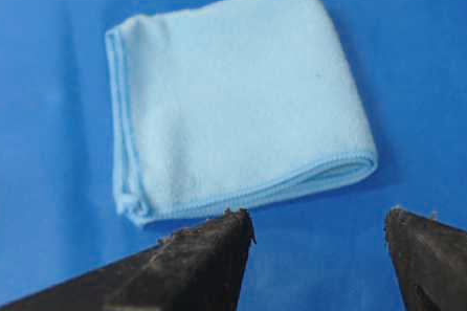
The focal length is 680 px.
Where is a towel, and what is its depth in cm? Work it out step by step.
Pixel: (238, 107)
Opposite edges: (114, 128), (351, 76)
Apparent size = √((351 − 114)² + (128 − 76)²) = 243 px
Real size ≈ 14.4 cm
Distance = focal length × real size / apparent size = 680 × 14.4 / 243 = 40.3 cm
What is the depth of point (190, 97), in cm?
40.8
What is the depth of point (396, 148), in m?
0.391
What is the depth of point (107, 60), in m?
0.446
